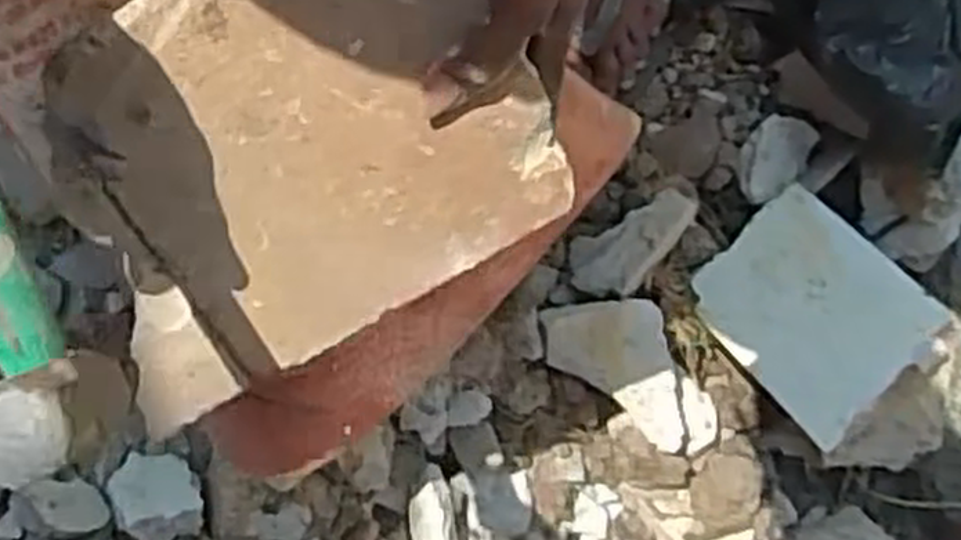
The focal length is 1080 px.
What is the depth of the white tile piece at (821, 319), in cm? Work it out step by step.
Endpoints: (770, 202), (925, 369)
True size: about 18.0 cm
Size in pixels = sqrt((925 - 770)^2 + (369 - 202)^2) = 228 px
Distance from the camera = focal length * true size / size in pixels = 1080 * 18.0 / 228 = 85.3 cm
